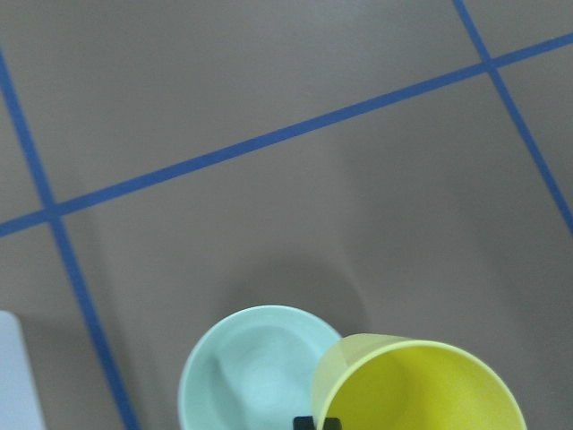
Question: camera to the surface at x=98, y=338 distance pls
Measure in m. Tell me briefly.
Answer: It's about 0.30 meters away.

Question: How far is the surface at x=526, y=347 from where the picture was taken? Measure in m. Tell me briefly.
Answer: Approximately 0.33 meters.

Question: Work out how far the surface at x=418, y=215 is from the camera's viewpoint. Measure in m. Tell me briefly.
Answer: Maybe 0.34 meters.

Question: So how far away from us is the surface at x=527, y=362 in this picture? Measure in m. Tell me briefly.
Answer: Somewhere near 0.33 meters.

